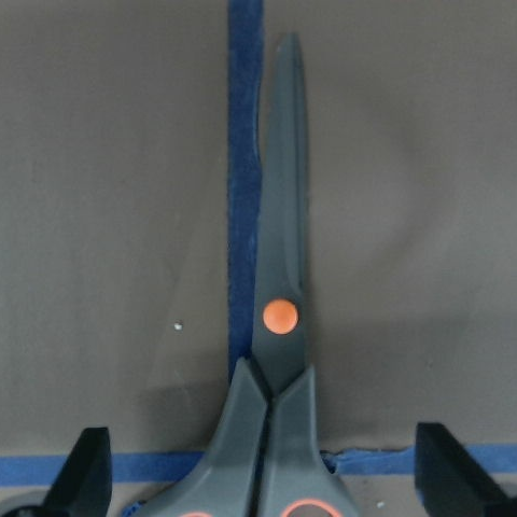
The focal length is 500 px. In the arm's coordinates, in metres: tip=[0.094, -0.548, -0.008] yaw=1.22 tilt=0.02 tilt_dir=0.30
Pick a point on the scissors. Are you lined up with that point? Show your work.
Scissors: at (262, 467)
Spot straight below the gripper: (258, 438)
Error right in the image ≈ 0.001 m
Error up in the image ≈ -0.007 m
Image right, in the arm's axes = (cos(yaw), sin(yaw)) = (cos(1.22), sin(1.22)) = (0.344, 0.939)
Image up, in the arm's axes = (-sin(yaw), cos(yaw)) = (-0.939, 0.344)
Move = error right × image right + error up × image up = 0.001 × (0.344, 0.939) + (-0.007) × (-0.939, 0.344) = (0.007, -0.001) m
Goal = tip + move = (0.094, -0.548) + (0.007, -0.001) = (0.101, -0.549) m
Distance to move = √(0.007² + (-0.001)²) = 0.007 m
Lined up (within 0.02 m)? 0.007 < 0.02, so yes
